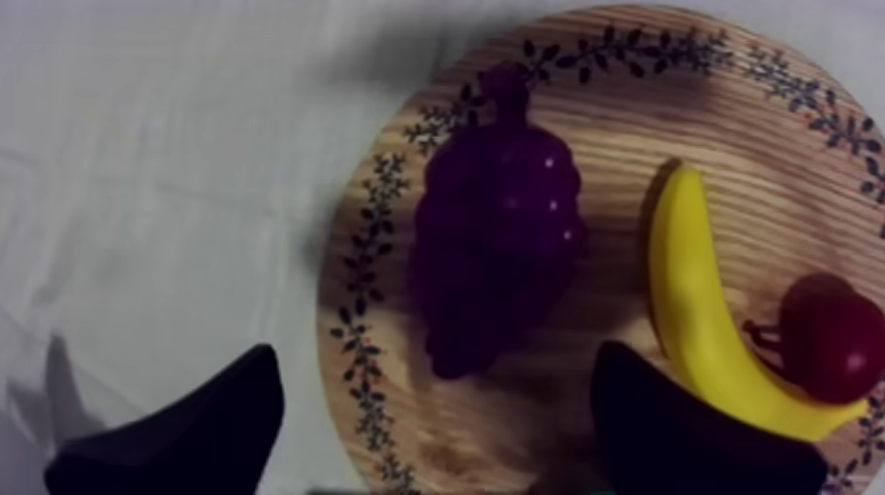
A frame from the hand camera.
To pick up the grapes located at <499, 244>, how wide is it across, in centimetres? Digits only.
6.5
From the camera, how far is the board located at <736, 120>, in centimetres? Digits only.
18.9
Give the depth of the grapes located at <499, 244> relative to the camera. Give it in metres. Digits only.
0.180
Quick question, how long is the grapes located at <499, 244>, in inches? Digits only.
5.1
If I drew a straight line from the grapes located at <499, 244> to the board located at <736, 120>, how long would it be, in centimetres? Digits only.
11.7
